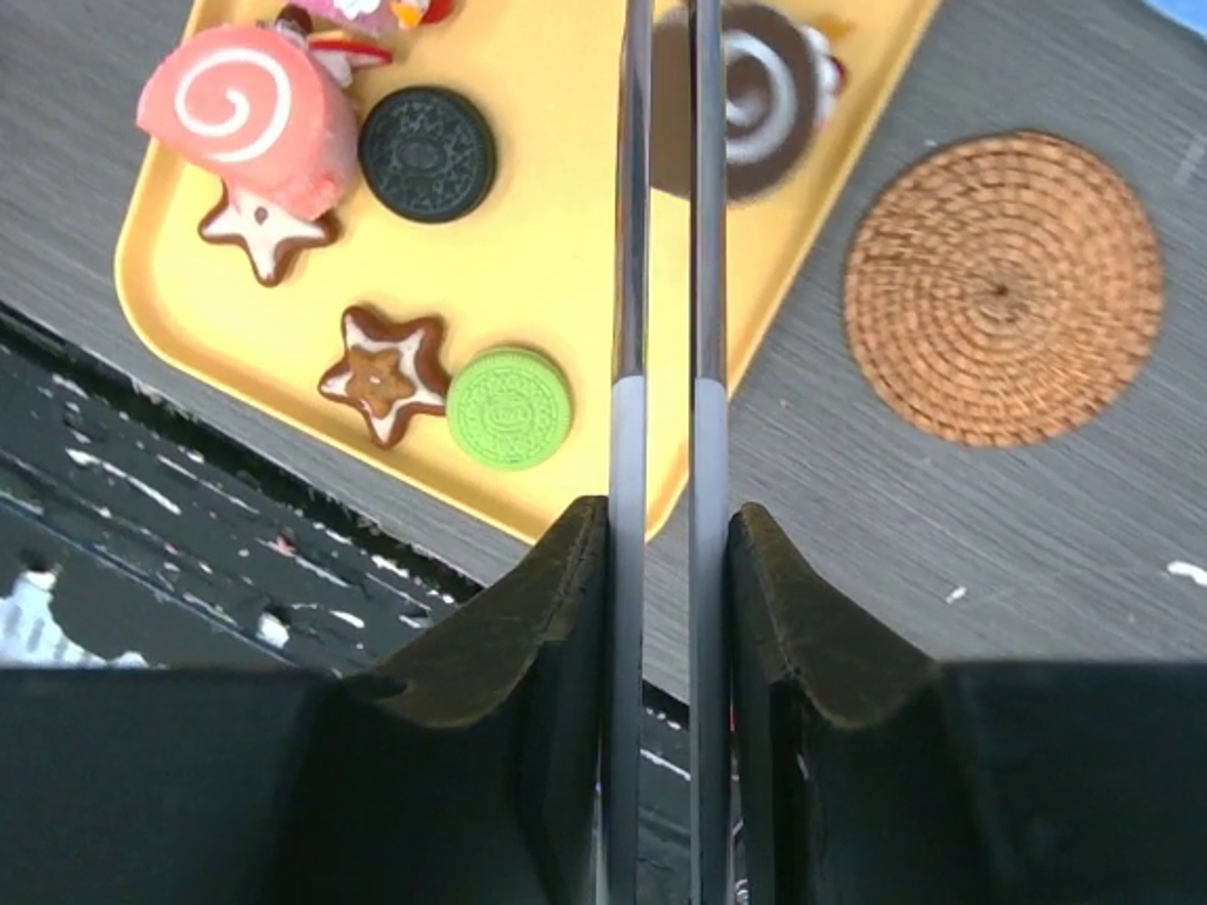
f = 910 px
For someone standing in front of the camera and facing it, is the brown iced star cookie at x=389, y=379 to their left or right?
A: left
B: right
B
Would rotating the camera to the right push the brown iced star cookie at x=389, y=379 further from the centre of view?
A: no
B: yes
B
